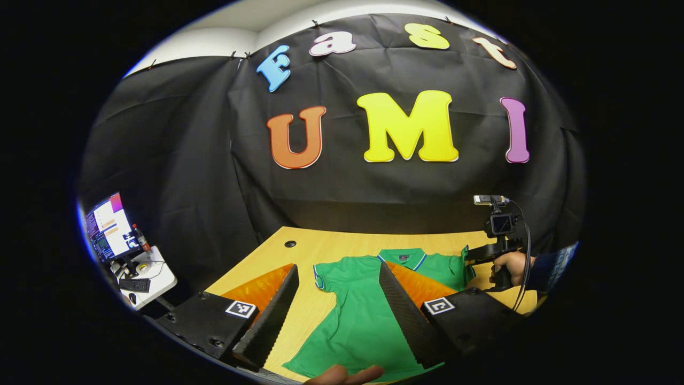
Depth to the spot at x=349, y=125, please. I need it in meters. 0.595
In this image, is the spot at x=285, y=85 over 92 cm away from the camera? Nope
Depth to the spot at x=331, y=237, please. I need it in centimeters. 71.5
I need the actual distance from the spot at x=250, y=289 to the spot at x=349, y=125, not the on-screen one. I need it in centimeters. 63.5
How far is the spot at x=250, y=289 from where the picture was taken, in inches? 3.5
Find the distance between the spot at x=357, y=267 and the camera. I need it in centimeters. 51.4
